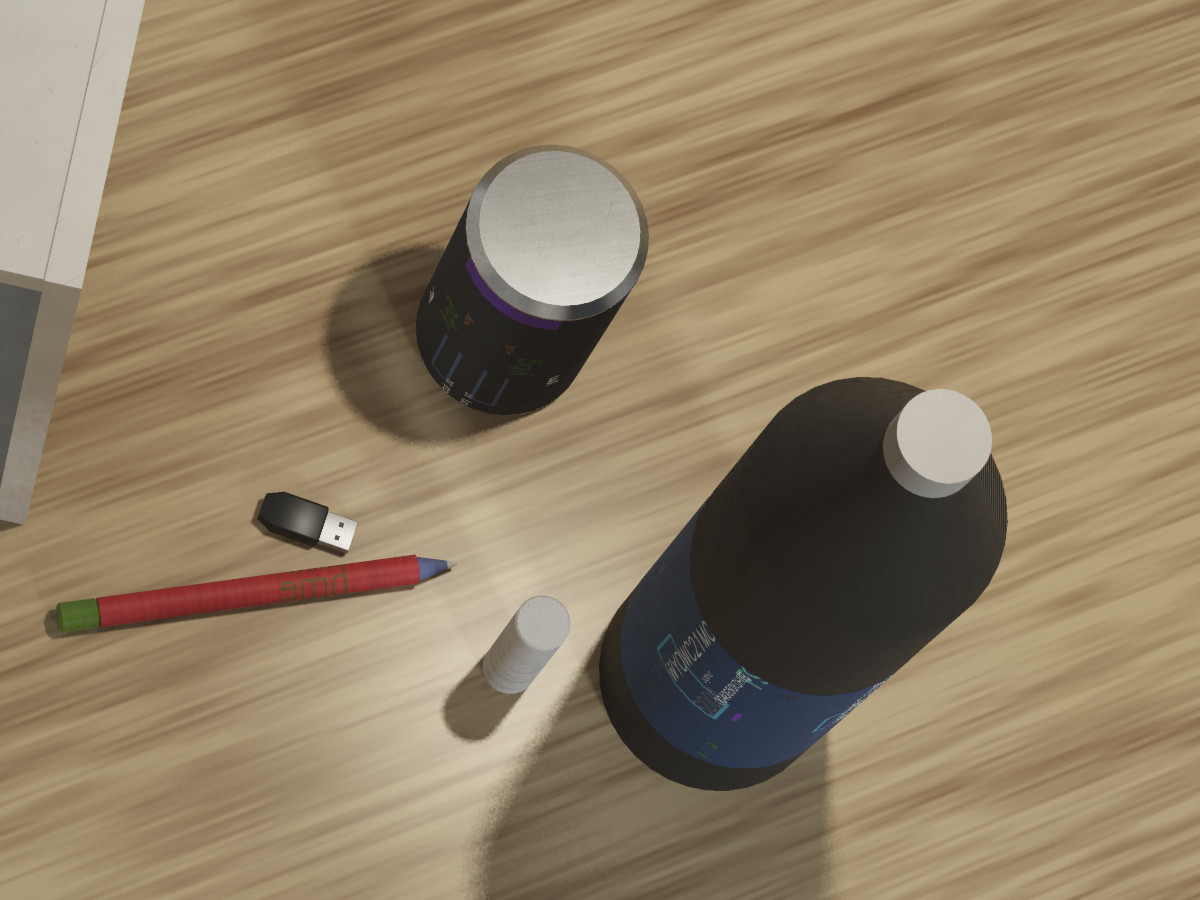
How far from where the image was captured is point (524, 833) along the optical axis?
148.0 centimetres

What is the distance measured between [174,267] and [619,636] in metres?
0.221

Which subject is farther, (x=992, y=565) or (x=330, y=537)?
(x=330, y=537)

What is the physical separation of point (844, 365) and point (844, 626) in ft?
0.970

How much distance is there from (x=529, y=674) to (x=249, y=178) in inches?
8.84

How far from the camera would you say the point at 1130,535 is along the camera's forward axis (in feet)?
5.126

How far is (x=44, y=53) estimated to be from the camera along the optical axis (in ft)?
4.087

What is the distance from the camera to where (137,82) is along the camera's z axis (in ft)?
5.034

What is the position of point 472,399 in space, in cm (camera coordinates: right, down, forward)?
(-4.8, -1.9, 150.9)

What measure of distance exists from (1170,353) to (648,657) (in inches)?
11.27

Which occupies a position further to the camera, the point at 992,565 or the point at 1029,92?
the point at 1029,92

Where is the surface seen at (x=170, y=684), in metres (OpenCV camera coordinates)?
(-0.157, 0.086, 1.469)

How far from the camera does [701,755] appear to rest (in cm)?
145.4

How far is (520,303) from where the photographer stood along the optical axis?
55.55 inches

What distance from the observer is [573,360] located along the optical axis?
1472mm

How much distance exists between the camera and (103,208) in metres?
1.517
